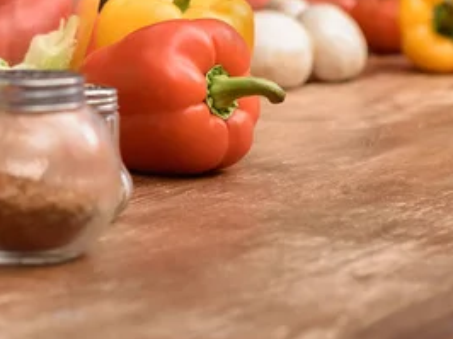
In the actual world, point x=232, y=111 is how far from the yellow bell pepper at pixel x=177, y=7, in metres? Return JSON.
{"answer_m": 0.17}
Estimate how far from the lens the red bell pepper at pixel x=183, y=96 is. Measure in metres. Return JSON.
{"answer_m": 1.58}
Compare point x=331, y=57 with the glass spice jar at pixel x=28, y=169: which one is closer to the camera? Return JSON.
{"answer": "glass spice jar at pixel x=28, y=169"}
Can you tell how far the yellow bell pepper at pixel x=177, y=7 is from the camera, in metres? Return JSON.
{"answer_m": 1.76}
